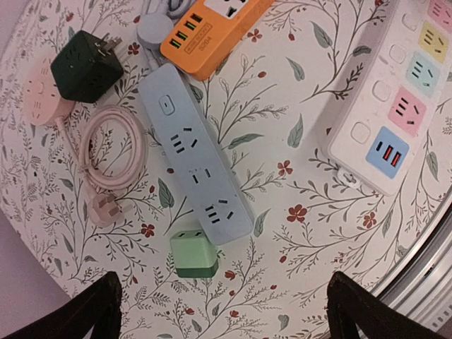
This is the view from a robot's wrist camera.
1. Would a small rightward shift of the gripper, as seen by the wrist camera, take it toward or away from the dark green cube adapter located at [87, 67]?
Away from.
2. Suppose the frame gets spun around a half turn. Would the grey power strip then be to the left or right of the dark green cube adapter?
Left.
